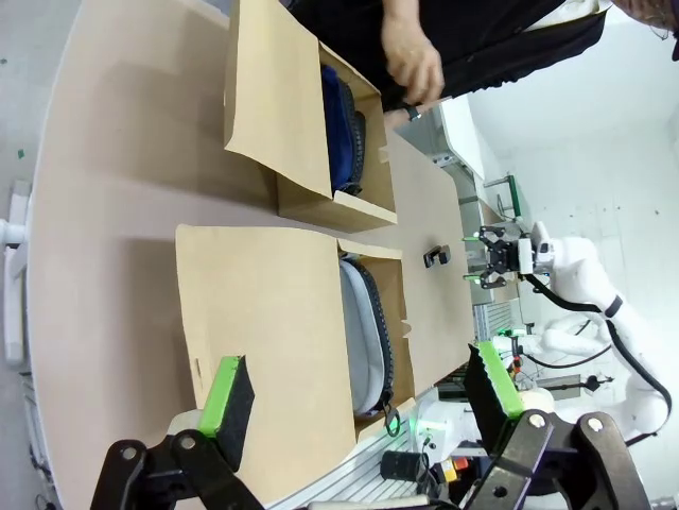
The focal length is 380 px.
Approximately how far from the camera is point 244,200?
447 mm

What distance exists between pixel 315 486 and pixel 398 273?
0.456 m

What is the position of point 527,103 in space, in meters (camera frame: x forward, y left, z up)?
(2.580, -1.469, 1.222)

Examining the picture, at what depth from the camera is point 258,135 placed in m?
0.332

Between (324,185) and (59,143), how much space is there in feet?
0.949

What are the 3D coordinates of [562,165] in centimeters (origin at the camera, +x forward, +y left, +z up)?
(284.3, -191.4, 81.6)

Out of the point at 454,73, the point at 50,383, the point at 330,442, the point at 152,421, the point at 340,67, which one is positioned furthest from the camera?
the point at 454,73

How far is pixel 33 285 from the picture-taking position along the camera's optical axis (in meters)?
0.236

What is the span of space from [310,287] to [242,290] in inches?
3.38

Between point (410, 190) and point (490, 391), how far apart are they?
0.799 m

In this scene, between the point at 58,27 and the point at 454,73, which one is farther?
the point at 58,27

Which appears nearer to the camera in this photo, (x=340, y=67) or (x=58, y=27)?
(x=340, y=67)

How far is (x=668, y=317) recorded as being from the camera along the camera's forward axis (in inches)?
88.84

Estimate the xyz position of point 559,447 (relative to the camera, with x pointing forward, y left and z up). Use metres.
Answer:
(0.083, -0.060, -0.051)

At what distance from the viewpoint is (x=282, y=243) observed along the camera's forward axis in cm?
37.1

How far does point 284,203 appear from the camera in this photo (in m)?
0.492

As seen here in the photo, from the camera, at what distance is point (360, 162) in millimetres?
540

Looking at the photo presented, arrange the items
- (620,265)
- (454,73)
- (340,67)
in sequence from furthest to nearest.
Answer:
(620,265) → (454,73) → (340,67)

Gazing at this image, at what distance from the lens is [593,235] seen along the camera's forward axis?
269.7cm

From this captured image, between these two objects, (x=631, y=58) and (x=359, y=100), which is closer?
(x=359, y=100)

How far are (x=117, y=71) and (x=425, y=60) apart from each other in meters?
0.476

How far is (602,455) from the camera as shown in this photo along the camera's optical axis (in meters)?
0.072

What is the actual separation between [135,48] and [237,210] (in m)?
0.225
